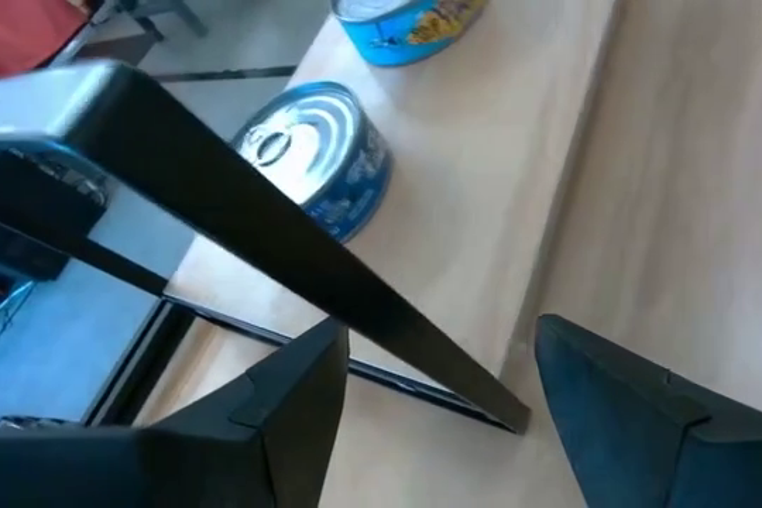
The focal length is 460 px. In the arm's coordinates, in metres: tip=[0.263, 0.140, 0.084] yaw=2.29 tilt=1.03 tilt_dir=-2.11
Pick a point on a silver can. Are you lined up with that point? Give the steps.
Silver can: pixel (318, 153)
Where the gripper would land if lowered straight down: (448, 338)
Gap right in the picture ≈ -0.063 m
Gap up in the picture ≈ 0.107 m
Picture right, in the arm's axes = (cos(yaw), sin(yaw)) = (cos(2.29), sin(2.29)) = (-0.659, 0.752)
Picture up, in the arm's axes = (-sin(yaw), cos(yaw)) = (-0.752, -0.659)
Move = gap right * picture right + gap up * picture up = -0.063 * (-0.659, 0.752) + 0.107 * (-0.752, -0.659) = (-0.039, -0.118) m
Goal = tip + move = (0.263, 0.140) + (-0.039, -0.118) = (0.224, 0.022) m
Distance to move = sqrt((-0.039)^2 + (-0.118)^2) = 0.124 m
Lined up (within 0.02 m)? 0.124 >= 0.02, so no
